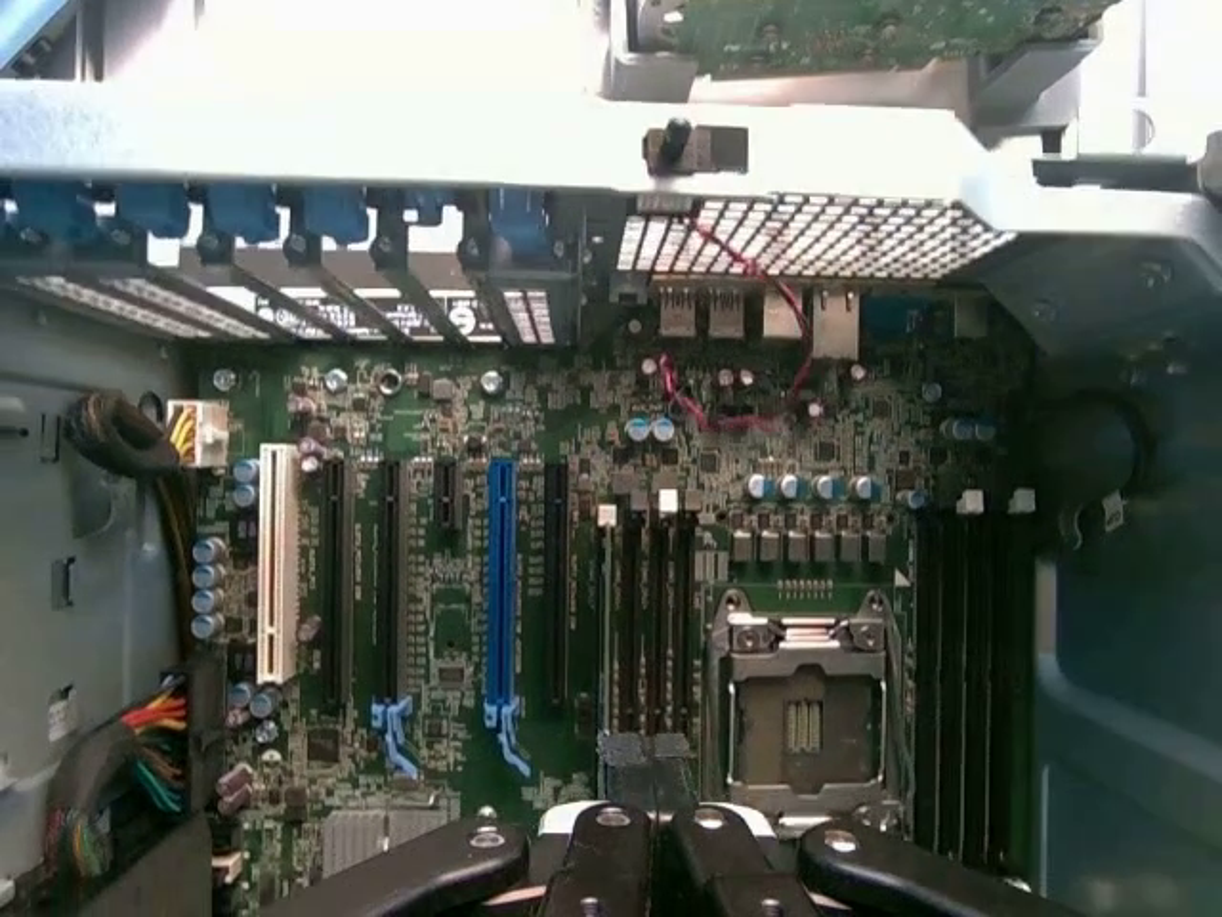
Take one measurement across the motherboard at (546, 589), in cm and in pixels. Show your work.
Physical span ≈ 27.5 cm
Opposite edges: (196, 633), (914, 545)
Apparent span = √((914 - 196)² + (633 - 545)²) = 723 px
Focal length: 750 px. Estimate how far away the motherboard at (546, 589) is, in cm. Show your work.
Distance from the camera = focal length · physical span / apparent span = 750 · 27.5 / 723 = 28.5 cm
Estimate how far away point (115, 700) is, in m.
0.248
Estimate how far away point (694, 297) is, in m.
0.277
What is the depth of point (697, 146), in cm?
14.0
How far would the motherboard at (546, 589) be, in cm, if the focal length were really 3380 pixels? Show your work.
Distance from the camera = focal length · physical span / apparent span = 3380 · 27.5 / 723 = 128.6 cm
